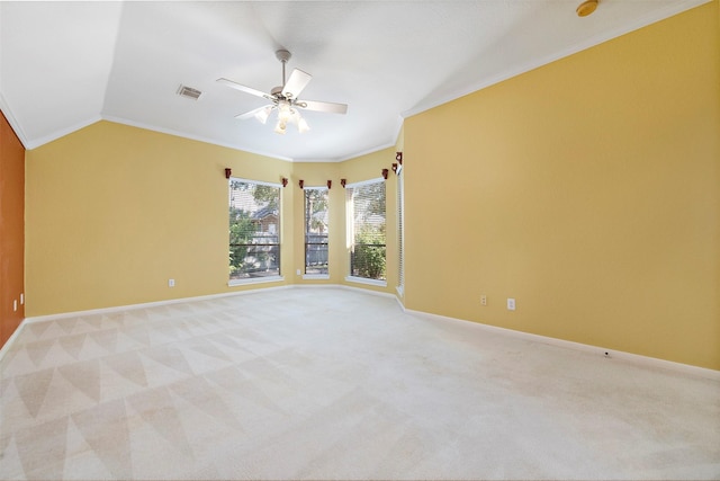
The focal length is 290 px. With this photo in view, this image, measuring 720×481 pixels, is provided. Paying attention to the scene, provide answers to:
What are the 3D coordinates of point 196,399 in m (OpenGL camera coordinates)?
(-1.12, -1.09, -1.98)

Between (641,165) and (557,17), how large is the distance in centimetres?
144

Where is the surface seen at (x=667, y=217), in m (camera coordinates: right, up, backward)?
(2.53, 0.19, -2.38)

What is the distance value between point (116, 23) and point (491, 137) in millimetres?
3673

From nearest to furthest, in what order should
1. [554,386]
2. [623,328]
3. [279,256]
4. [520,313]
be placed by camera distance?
[554,386]
[623,328]
[520,313]
[279,256]

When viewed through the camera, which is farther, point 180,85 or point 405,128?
point 405,128

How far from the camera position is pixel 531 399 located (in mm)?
1958

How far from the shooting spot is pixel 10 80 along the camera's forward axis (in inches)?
97.9

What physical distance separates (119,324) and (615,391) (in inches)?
200

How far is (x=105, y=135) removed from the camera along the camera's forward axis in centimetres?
418

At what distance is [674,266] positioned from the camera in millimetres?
2363

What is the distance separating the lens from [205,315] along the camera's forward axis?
159 inches

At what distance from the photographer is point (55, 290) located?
3.83 m

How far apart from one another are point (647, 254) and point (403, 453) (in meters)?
2.62

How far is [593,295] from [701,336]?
70 cm

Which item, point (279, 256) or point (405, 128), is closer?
point (405, 128)

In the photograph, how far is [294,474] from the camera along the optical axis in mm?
1346

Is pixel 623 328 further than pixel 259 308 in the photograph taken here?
No

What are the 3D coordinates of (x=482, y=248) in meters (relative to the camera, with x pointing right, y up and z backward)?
(1.45, -0.09, -3.44)

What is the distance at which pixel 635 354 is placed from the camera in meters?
2.51

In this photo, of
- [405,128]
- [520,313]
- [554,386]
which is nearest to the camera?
[554,386]

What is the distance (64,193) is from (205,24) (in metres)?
3.29

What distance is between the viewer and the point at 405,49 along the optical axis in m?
2.75
